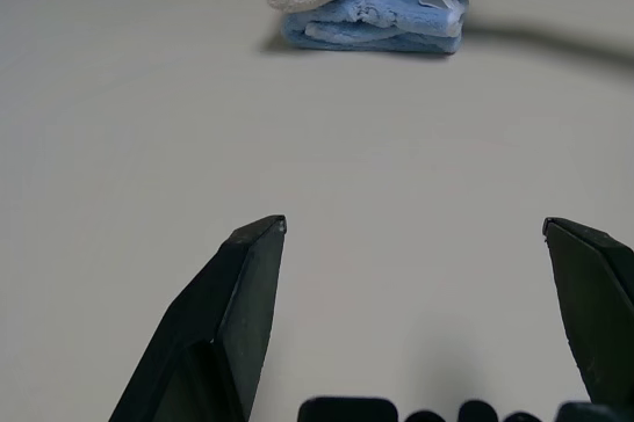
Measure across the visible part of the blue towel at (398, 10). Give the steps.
Physical size: about 13.6 cm
Opposite edges: (319, 8), (465, 12)
Size in pixels = sqrt((465 - 319)^2 + (12 - 8)^2) = 146 px
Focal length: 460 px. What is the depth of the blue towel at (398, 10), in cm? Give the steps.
Depth = focal length * physical size / size in pixels = 460 * 13.6 / 146 = 42.8 cm
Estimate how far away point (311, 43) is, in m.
0.452
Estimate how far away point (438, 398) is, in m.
0.181
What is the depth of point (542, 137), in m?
0.325
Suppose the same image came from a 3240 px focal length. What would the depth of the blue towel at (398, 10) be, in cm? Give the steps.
Depth = focal length * physical size / size in pixels = 3240 * 13.6 / 146 = 301.8 cm
